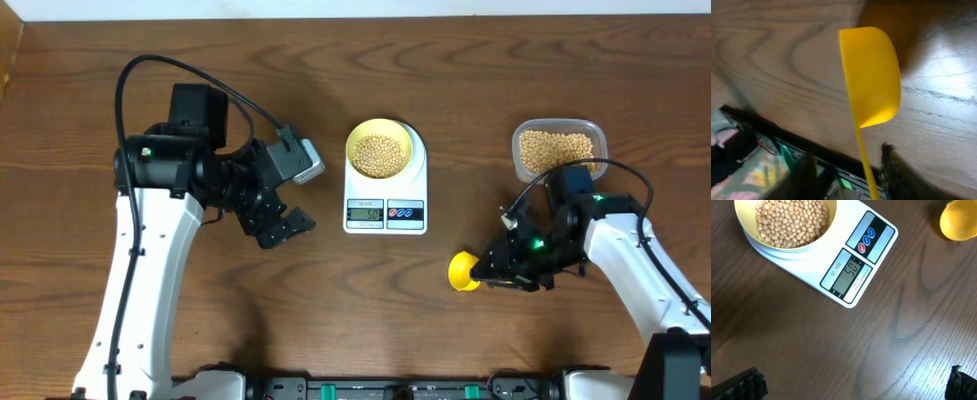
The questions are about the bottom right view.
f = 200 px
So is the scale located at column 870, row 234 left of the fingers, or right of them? For the scale located at column 870, row 234, it's right.
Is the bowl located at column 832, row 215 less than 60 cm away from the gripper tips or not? Yes
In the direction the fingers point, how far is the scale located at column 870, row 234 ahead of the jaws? 0.261 m forward.
